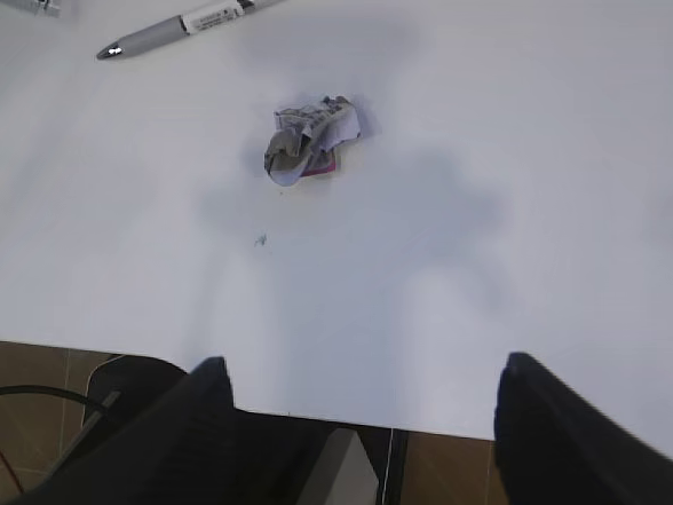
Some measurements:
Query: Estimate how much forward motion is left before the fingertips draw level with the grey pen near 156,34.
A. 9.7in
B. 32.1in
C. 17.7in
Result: A.
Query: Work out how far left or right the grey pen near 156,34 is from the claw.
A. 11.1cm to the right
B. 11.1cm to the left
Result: B.
